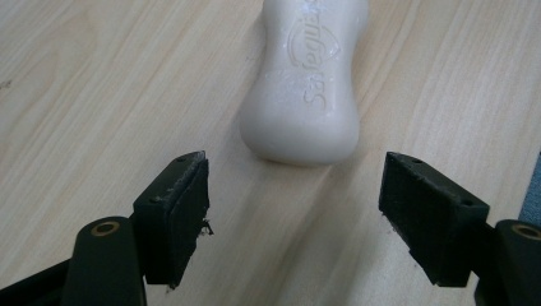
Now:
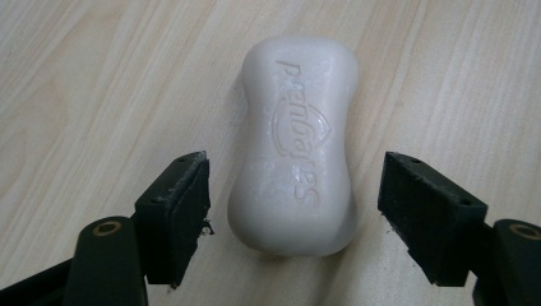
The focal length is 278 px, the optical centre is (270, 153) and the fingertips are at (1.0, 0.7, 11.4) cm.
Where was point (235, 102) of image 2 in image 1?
[253, 40]
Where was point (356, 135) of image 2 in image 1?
[362, 75]
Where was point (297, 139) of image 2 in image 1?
[309, 54]
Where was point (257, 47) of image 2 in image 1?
out of view
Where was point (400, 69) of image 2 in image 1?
[406, 23]
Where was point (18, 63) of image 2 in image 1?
out of view
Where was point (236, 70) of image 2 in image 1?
[256, 13]
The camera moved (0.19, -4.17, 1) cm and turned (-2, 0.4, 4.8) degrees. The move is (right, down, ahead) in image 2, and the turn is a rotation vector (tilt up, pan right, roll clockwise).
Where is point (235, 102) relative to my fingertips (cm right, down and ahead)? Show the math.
Match in image 1: (253, 40)
Lens distortion: small
With the camera's turn undone = (253, 40) rotated by (2, -0.4, -4.8) degrees = (241, 30)
Shift in y = 30 − 102 = -72 px
Pixels from centre = 30 − 153 = -123 px
Depth = (focal length × move down − pixels from centre × move ahead) / shift = (278 × (-4.17) − (-123) × 1) / (-72) = (-1159.26 − (-123)) / (-72) = -1036.26 / (-72) = 14.4 cm
Right of the camera = (x − centre x) × depth / focal length = (235 − 270) × 14.4 / 278 = -1.8 cm
Down from the camera = (y − centre y) × depth / focal length = (102 − 153) × 14.4 / 278 = -2.6 cm
From the fingertips = (right, down, depth) − fingertips = (-1.8, -2.6, 14.4) − (1.0, 0.7, 11.4) = (-2.8, -3.3, 3.0) cm
Would closing now pinch that exact spot? no
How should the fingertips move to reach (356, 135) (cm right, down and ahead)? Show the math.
Match in image 1: (362, 75)
Lens distortion: small
With the camera's turn undone = (362, 75) rotated by (2, -0.4, -4.8) degrees = (354, 57)
Shift in y = 57 − 135 = -78 px
Pixels from centre = 57 − 153 = -96 px
Depth = (focal length × move down − pixels from centre × move ahead) / shift = (278 × (-4.17) − (-96) × 1) / (-78) = (-1159.26 − (-96)) / (-78) = -1063.26 / (-78) = 13.6 cm
Right of the camera = (x − centre x) × depth / focal length = (356 − 270) × 13.6 / 278 = 4.2 cm
Down from the camera = (y − centre y) × depth / focal length = (135 − 153) × 13.6 / 278 = -0.9 cm
From the fingertips = (right, down, depth) − fingertips = (4.2, -0.9, 13.6) − (1.0, 0.7, 11.4) = (3.2, -1.6, 2.2) cm
Would closing now pinch that exact spot? no
